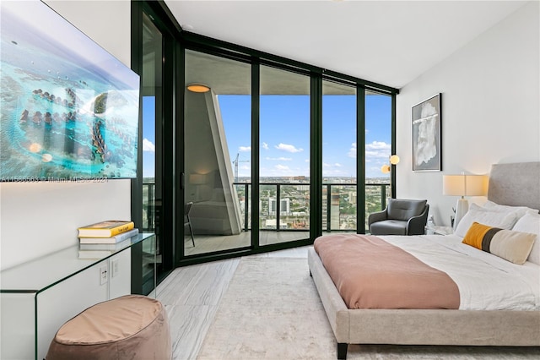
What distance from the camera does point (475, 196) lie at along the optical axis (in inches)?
154

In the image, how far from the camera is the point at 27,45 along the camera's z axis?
1354 mm

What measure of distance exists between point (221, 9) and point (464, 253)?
3335mm

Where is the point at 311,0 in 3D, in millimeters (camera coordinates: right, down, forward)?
(423, -1816, 3217)

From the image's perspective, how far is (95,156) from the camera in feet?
6.36

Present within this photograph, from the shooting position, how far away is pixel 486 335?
1962 mm

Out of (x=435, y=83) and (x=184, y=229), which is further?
(x=435, y=83)

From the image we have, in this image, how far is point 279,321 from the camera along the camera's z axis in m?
2.46

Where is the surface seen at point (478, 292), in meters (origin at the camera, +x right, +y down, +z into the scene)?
(1.30, 0.70, 1.98)

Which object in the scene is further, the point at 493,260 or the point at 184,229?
the point at 184,229

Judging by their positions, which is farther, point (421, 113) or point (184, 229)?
point (421, 113)

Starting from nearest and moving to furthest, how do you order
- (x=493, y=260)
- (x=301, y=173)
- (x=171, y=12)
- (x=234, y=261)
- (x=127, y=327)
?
(x=127, y=327) → (x=493, y=260) → (x=171, y=12) → (x=234, y=261) → (x=301, y=173)

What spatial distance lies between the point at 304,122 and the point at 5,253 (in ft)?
14.2

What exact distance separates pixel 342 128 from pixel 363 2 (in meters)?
2.63

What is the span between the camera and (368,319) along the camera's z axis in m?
1.96

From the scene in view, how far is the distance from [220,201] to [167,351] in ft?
9.01

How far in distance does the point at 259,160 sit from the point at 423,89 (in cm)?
307

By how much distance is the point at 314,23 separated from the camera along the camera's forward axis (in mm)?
3689

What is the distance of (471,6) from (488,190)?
6.57 ft

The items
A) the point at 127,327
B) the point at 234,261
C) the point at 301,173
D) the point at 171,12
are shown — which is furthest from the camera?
the point at 301,173

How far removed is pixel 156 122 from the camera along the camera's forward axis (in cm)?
358

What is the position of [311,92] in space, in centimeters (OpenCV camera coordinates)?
(69, -144, 525)

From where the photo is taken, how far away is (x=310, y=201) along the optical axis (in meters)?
5.28
